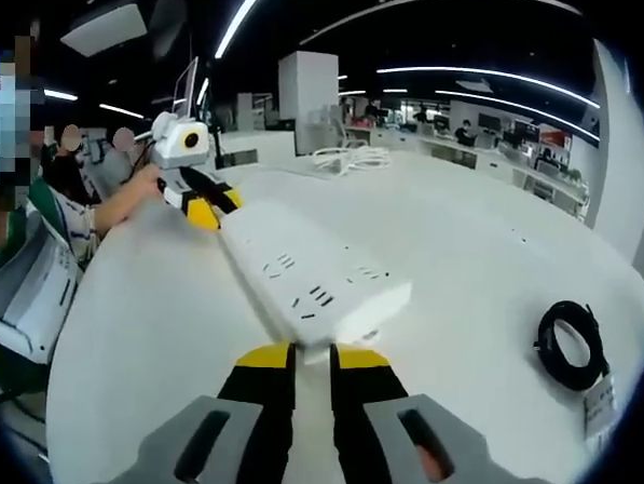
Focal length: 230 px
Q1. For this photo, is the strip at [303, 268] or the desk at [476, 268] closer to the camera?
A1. The strip.

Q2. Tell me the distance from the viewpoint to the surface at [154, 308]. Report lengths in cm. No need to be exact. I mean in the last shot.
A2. 15 cm.

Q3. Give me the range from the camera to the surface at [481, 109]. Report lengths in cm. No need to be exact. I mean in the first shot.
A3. 327 cm.

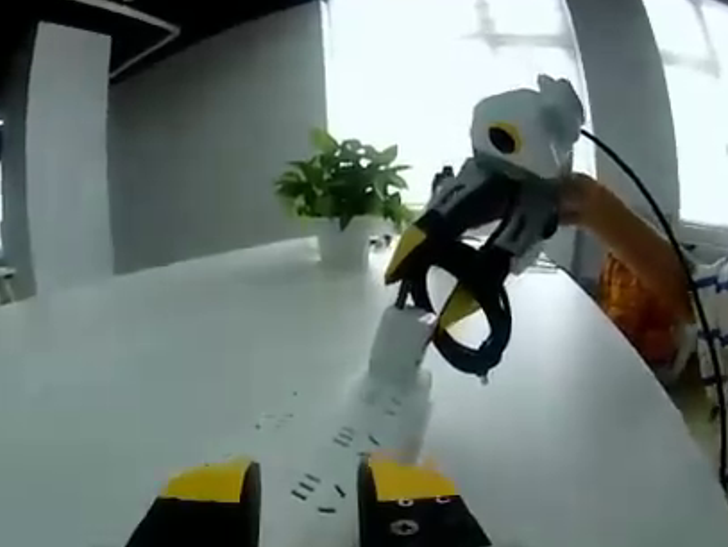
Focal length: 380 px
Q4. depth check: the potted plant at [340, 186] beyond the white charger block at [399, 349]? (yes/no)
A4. Yes.

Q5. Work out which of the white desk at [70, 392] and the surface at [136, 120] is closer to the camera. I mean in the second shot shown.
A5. The white desk at [70, 392].

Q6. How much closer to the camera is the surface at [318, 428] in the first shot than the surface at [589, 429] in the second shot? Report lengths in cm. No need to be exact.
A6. 13 cm.

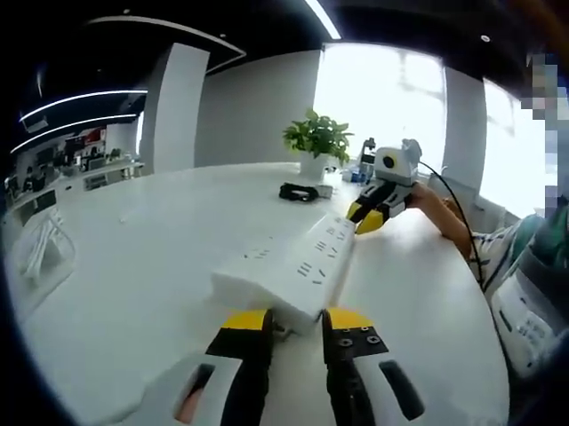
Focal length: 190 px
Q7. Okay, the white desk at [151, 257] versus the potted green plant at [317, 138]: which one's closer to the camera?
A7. The white desk.

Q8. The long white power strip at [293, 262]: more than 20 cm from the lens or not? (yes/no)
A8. No.

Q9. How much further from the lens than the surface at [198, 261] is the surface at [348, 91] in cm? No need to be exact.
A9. 174 cm.

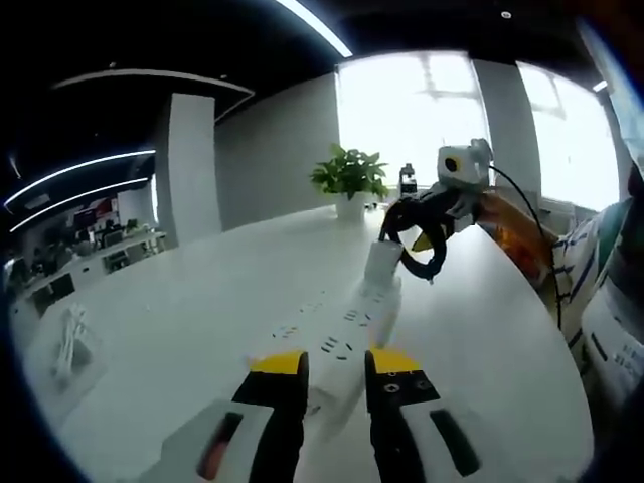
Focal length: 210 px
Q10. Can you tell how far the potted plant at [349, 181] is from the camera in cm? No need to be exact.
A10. 88 cm.

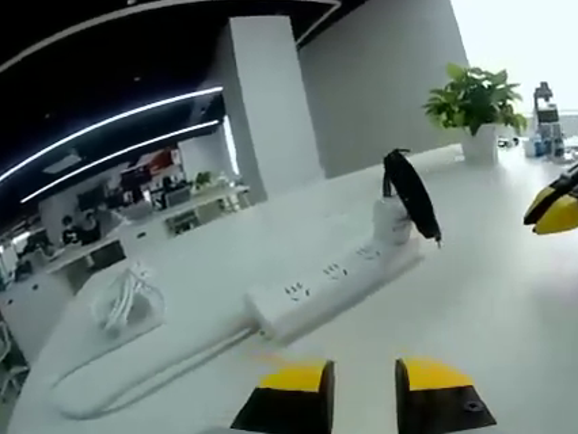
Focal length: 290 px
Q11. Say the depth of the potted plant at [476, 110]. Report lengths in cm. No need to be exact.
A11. 71 cm.

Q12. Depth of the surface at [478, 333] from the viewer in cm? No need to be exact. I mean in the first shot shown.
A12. 14 cm.

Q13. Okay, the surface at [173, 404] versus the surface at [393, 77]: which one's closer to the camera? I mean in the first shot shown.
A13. The surface at [173, 404].

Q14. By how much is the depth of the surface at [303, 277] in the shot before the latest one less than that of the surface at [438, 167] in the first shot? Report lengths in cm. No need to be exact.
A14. 37 cm.

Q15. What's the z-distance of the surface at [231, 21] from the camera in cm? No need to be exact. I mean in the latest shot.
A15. 240 cm.

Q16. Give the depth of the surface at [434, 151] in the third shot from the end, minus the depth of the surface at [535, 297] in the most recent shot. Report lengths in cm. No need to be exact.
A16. 150 cm.

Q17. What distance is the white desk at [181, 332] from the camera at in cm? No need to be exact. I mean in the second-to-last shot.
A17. 20 cm.

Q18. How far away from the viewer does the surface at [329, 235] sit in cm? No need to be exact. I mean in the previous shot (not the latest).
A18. 65 cm.

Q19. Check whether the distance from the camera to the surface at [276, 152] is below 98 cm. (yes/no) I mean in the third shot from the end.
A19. No.

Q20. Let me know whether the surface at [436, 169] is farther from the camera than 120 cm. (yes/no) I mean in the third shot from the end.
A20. Yes.

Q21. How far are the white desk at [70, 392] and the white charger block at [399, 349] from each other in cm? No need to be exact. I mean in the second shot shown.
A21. 29 cm.

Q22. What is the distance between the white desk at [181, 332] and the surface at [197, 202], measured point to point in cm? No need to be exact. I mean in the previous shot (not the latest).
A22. 250 cm.

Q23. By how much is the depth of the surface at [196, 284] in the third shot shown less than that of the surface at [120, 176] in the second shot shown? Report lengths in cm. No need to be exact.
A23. 261 cm.

